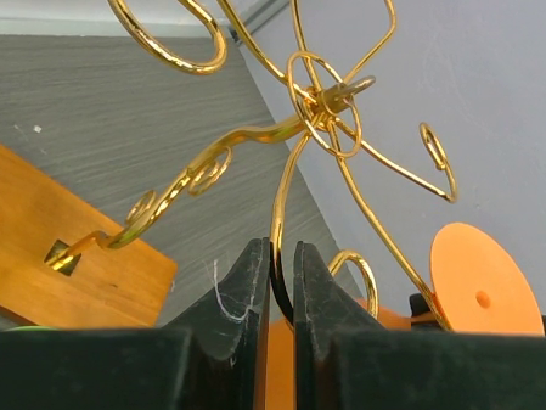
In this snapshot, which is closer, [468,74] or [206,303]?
[206,303]

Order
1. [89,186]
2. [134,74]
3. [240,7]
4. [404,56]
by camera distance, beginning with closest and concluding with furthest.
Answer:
[89,186], [134,74], [404,56], [240,7]

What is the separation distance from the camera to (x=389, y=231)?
0.788 m

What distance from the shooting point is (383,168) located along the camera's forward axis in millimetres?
765

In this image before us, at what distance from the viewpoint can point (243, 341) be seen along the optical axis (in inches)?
2.92

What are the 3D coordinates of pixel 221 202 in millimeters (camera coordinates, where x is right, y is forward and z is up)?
(-66, 619, 3)

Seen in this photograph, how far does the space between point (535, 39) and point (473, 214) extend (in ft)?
0.840

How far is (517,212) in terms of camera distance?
67.4 centimetres

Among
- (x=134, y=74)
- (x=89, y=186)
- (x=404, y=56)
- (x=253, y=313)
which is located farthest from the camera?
(x=404, y=56)

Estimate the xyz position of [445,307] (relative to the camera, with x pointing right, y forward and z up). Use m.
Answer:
(0.074, 0.203, -0.044)

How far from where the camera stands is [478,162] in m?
0.684

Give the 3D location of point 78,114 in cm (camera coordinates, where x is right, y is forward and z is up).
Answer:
(-20.7, 50.9, 9.6)

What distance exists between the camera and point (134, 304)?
452mm

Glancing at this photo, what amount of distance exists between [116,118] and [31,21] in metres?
0.133

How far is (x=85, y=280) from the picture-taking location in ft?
1.400

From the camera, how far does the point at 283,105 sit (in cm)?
82.4

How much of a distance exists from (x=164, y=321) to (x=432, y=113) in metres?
0.478

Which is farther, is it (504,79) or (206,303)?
(504,79)

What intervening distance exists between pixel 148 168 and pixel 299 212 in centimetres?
26.4

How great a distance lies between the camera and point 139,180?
536mm

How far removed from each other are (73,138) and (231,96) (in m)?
0.280

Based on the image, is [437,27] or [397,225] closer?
[437,27]

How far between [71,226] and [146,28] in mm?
326
